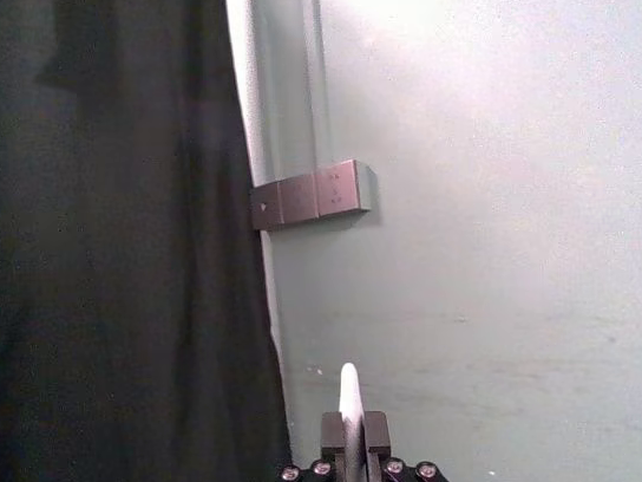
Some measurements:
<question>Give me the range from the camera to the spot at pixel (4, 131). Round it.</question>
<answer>0.75 m</answer>
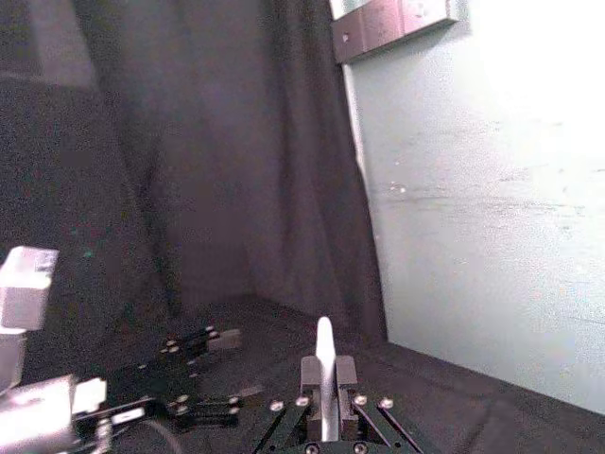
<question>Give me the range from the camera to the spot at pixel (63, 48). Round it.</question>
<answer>0.63 m</answer>
